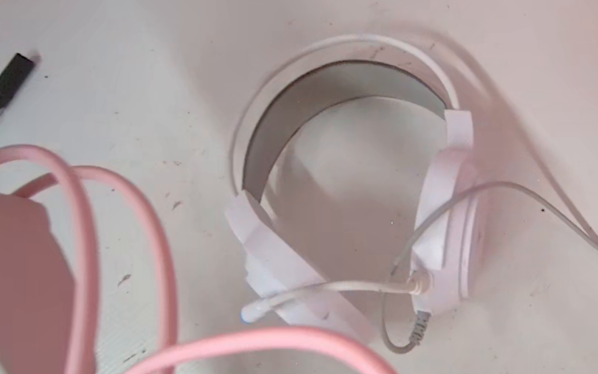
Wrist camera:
What depth does the camera see point (492, 175) at? A rough figure will do. 36 centimeters
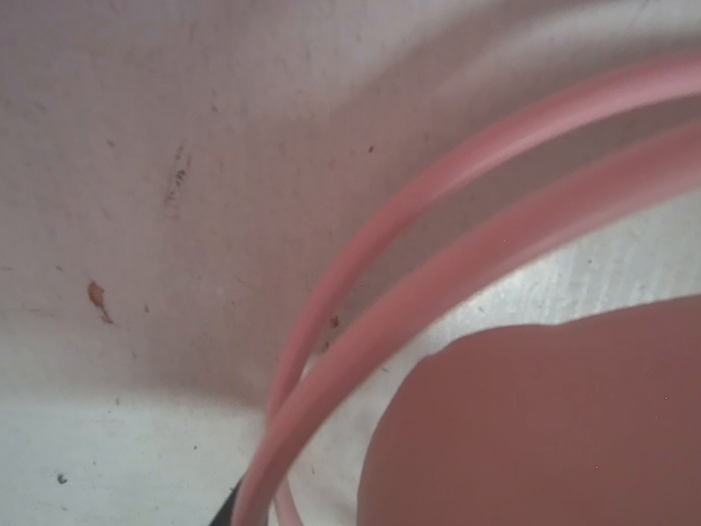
What depth does the camera see point (54, 469) at? A rough figure will do. 11 centimeters
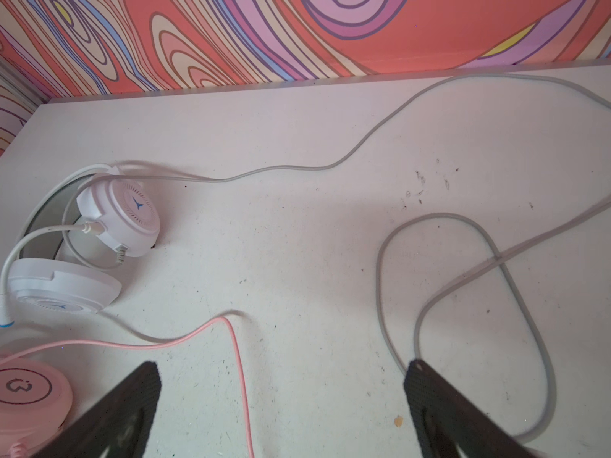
What depth does the camera see point (165, 301) at? A rough figure will do. 29 centimeters
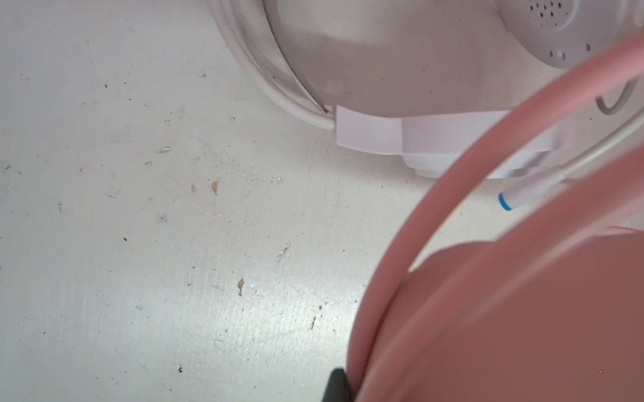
What depth does the camera see point (80, 245) at? A rough figure will do. 23 centimeters
